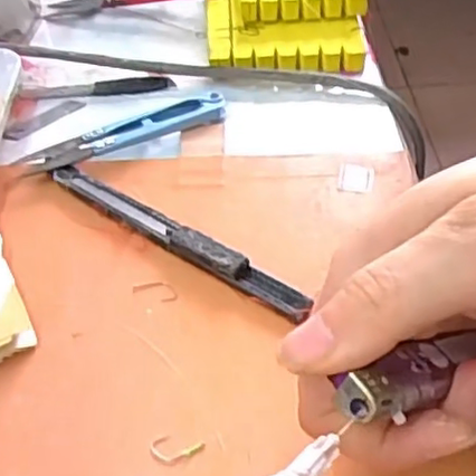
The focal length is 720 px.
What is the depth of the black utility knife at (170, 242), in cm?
28.7
